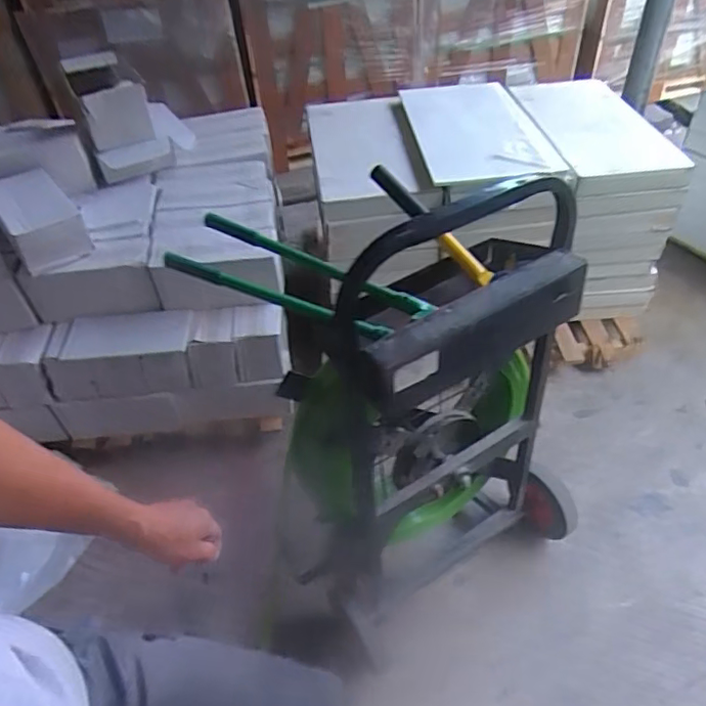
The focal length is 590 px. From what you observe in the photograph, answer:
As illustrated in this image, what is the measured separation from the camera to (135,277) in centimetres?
161.9

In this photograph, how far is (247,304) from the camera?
5.491 ft

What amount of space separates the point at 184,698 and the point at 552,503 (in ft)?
3.589

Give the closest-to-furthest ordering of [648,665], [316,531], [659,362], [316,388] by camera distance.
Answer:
[316,388] < [648,665] < [316,531] < [659,362]

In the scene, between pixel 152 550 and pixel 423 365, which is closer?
pixel 152 550

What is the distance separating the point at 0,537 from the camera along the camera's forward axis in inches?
65.96

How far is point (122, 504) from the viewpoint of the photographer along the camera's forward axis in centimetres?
59.3

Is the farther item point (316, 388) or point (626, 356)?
point (626, 356)

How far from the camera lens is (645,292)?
191.6 centimetres

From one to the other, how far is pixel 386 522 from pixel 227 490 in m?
0.611

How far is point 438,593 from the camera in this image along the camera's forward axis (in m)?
1.403

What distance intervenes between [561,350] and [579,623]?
853 millimetres

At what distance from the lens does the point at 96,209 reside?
178.3 centimetres

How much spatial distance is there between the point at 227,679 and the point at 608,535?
1.220 metres

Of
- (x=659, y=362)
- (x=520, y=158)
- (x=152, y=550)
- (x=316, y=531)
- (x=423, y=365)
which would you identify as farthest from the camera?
(x=659, y=362)

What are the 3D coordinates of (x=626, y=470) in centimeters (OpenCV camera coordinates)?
(77.1, 33.0, 166.9)

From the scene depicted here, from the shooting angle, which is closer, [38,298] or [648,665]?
[648,665]

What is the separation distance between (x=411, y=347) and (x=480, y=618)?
0.881 metres

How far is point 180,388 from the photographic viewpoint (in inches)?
66.25

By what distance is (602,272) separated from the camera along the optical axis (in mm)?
1871

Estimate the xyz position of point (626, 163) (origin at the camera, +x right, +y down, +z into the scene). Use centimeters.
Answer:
(85.5, -59.3, 185.1)

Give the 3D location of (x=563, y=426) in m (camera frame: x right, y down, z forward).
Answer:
(0.626, 0.218, 1.763)

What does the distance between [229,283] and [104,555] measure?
100.4 centimetres
